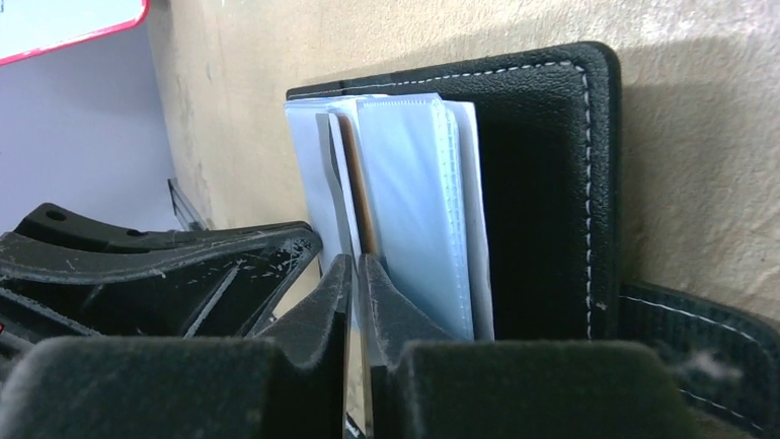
**Question:** quick check: the short black strap at (715, 344) left or right of the tool tip
**Answer:** right

